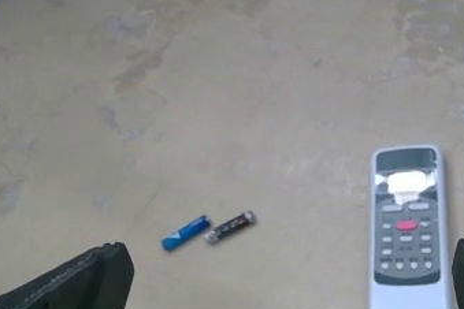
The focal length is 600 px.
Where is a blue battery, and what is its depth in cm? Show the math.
Position in the image: (200, 224)
Opposite edges: (163, 247), (208, 219)
Apparent size = sqrt((208 - 163)^2 + (247 - 219)^2) = 53 px
True size: about 4.3 cm
Distance from the camera = focal length * true size / apparent size = 600 * 4.3 / 53 = 48.7 cm
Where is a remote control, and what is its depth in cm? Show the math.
Position in the image: (409, 276)
Opposite edges: (370, 237), (446, 237)
Apparent size = 446 - 370 = 76 px
True size: about 5.3 cm
Distance from the camera = focal length * true size / apparent size = 600 * 5.3 / 76 = 41.8 cm
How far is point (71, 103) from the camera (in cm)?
61.5
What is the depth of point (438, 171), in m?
0.429
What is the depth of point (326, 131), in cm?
49.6
